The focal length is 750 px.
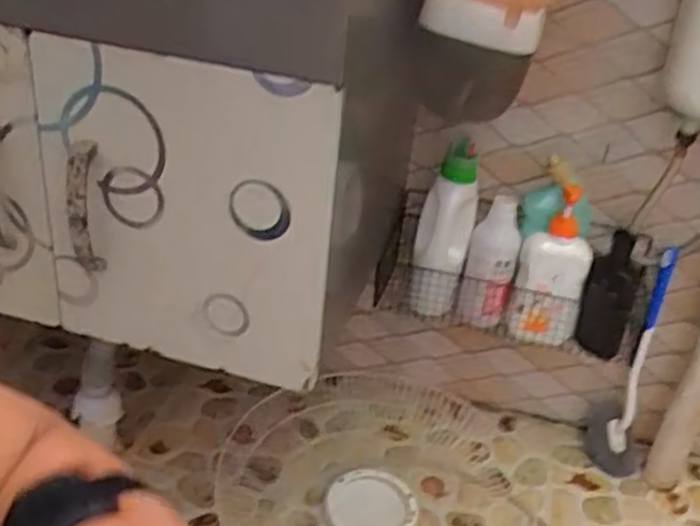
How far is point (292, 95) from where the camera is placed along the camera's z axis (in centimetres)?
61.3

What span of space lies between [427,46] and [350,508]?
2.025 ft

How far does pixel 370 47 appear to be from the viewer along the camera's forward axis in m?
0.86

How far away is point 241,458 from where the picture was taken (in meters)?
1.12

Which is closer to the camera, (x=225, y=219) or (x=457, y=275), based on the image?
(x=225, y=219)

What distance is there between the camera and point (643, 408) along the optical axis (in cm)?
118.9

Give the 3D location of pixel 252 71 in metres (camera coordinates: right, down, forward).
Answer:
(-0.080, -0.156, 0.616)

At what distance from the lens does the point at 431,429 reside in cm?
118.6

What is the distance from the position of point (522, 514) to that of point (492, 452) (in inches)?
5.10

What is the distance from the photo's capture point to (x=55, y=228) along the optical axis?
0.75 metres

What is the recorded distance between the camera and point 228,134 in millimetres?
648

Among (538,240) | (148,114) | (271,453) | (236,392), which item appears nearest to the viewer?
(148,114)

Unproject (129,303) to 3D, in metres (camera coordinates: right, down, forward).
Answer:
(-0.226, 0.041, 0.775)

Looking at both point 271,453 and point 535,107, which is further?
point 271,453

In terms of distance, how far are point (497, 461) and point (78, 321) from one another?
0.67 metres

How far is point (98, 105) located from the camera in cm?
67.5

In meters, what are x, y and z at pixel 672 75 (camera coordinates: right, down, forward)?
(0.406, -0.236, 0.948)

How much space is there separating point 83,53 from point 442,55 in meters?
0.37

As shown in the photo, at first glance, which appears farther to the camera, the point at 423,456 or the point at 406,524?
the point at 423,456

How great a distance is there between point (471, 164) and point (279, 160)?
15.82 inches

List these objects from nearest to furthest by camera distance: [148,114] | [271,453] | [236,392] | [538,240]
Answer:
[148,114]
[538,240]
[271,453]
[236,392]

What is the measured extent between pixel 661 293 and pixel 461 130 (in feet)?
1.17

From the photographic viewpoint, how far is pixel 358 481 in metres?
1.06
